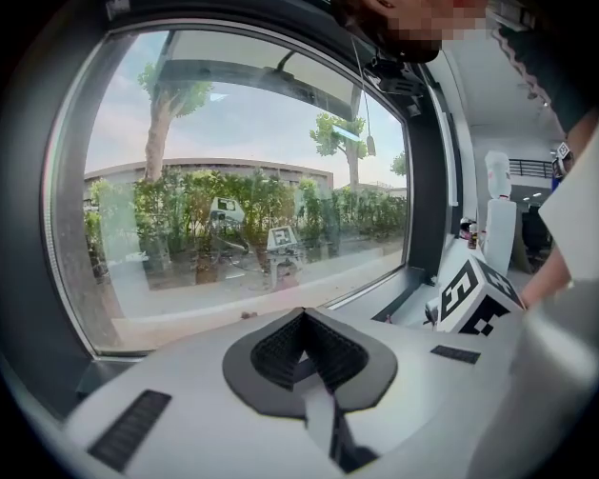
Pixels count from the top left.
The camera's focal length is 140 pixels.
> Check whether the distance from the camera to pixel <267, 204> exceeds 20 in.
no
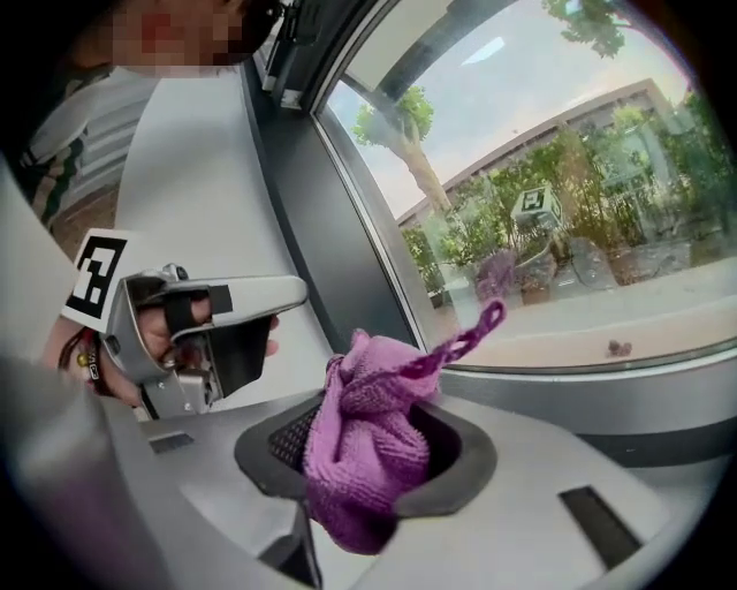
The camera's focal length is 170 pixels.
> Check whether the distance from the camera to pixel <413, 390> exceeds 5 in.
no
